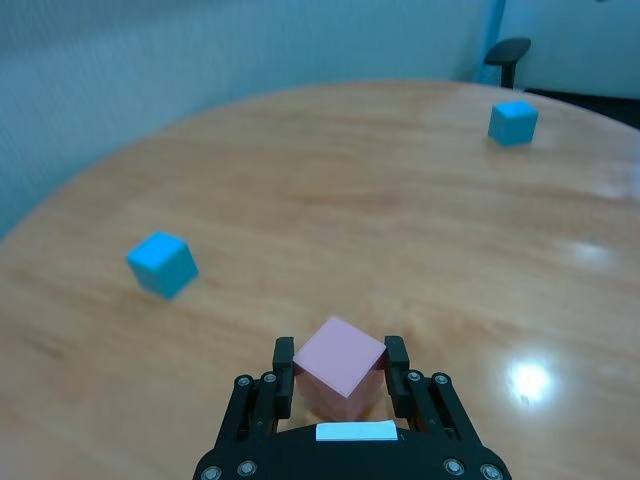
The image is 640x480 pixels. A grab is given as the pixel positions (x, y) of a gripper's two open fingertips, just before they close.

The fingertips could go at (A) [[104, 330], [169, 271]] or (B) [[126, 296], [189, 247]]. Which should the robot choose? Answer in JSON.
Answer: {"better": "B", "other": "finger_hits_object"}

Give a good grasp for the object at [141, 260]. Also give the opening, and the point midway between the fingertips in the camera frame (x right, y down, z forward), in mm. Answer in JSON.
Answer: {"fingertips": [[136, 305], [201, 249]], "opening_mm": 61, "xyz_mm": [-101, 22, 274]}

